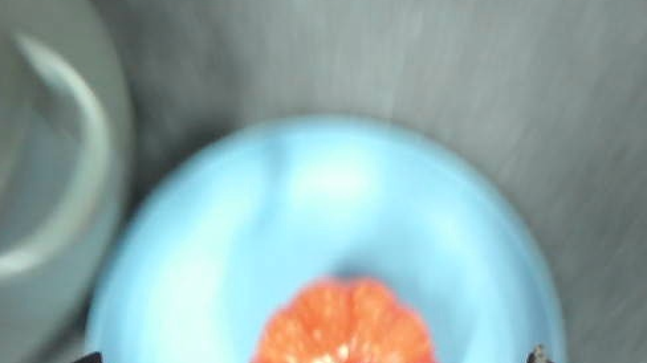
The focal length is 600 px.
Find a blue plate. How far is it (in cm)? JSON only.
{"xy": [288, 203], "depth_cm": 28.9}
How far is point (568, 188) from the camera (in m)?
0.289
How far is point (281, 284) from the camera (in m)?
0.284
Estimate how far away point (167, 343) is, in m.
0.278
